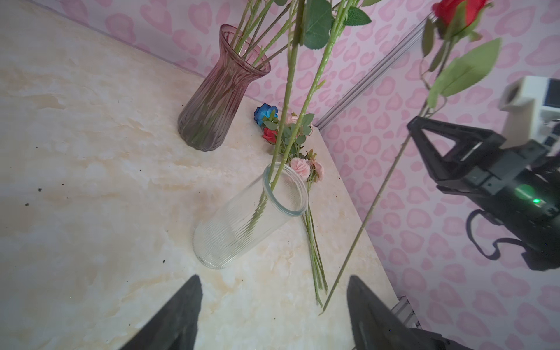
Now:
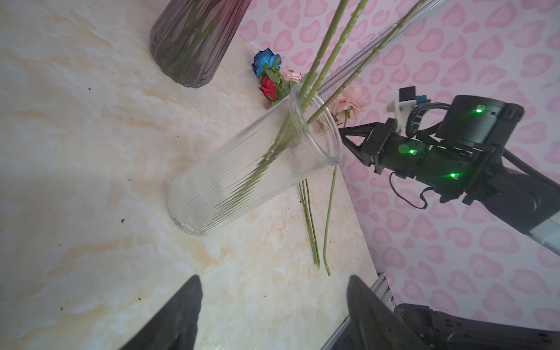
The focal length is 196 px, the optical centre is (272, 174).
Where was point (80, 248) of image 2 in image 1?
[139, 283]
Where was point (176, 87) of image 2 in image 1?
[197, 153]
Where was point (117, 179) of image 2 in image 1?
[160, 232]
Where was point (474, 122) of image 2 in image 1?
moved
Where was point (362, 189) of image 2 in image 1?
[373, 211]
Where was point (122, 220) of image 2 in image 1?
[164, 261]
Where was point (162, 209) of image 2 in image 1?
[189, 250]
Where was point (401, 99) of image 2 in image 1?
moved
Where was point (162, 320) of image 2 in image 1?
on the gripper
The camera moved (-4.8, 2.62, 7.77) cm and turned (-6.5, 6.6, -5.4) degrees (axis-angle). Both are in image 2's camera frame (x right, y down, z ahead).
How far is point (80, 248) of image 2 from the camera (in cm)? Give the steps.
Same point in image 1: (139, 283)
Lens distortion: small, but non-square pixels can throw off triangulation
Depth ≈ 17.4 cm
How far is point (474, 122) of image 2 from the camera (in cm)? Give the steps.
Same point in image 1: it moved, so can't triangulate
Depth ≈ 25.6 cm
